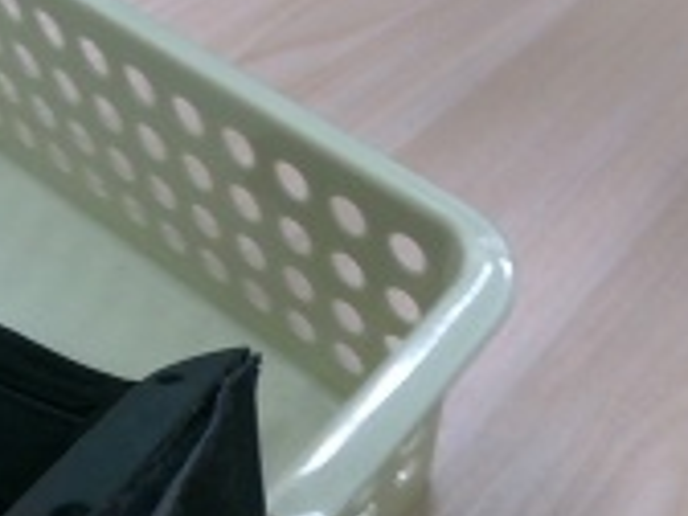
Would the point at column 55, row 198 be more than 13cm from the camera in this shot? Yep
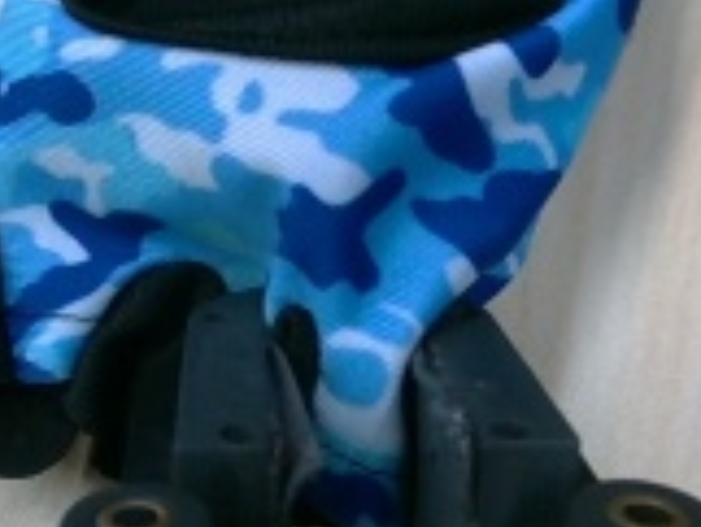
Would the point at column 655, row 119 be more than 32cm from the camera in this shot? Nope
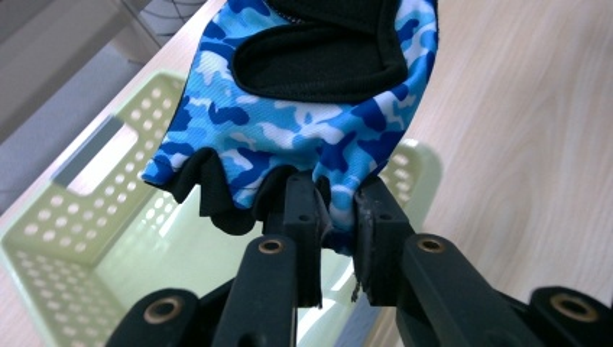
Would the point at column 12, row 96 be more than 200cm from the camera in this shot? Nope
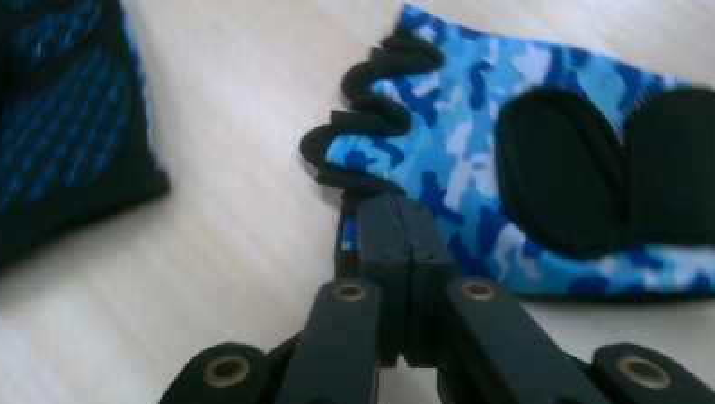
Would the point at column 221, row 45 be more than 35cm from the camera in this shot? Nope
